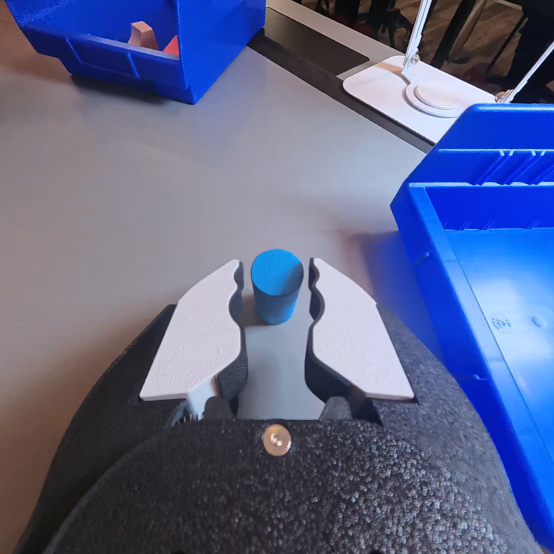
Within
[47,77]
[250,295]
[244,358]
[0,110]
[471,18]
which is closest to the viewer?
[244,358]

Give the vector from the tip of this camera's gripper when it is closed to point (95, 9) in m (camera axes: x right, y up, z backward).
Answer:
(-0.251, 0.362, -0.178)

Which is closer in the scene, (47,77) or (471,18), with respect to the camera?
(47,77)

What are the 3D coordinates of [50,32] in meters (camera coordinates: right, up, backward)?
(-0.248, 0.267, -0.254)

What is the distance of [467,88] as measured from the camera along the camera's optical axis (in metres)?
0.338

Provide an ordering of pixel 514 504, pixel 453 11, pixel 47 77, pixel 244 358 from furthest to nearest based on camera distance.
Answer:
pixel 453 11 → pixel 47 77 → pixel 244 358 → pixel 514 504

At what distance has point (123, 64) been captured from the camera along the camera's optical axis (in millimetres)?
261

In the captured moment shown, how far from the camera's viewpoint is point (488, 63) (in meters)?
1.965

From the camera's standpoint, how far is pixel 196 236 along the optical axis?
0.208 meters

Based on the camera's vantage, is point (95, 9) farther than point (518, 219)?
Yes

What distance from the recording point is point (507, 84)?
51.87 inches

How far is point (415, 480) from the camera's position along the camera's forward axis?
44 millimetres

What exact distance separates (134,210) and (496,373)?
0.287m

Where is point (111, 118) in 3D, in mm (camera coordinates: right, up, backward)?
(-197, 189, -277)

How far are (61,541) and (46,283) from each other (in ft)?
0.685

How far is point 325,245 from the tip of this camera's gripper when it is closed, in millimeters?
82

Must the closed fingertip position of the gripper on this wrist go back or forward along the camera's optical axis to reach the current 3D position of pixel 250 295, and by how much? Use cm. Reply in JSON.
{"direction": "forward", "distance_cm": 4.2}

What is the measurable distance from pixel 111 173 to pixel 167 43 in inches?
11.27

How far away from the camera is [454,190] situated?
181mm

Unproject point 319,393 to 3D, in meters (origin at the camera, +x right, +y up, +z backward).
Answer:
(0.014, -0.037, -0.074)

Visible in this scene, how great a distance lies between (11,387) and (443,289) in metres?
0.283

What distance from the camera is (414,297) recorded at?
19.3 centimetres

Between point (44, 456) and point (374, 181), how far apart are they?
33.8cm

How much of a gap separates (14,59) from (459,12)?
1.933 meters

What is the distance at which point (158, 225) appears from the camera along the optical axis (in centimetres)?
21.2

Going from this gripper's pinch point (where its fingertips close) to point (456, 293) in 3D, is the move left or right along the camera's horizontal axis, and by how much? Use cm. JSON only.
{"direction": "right", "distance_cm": 10.7}

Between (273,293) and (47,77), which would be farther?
(47,77)
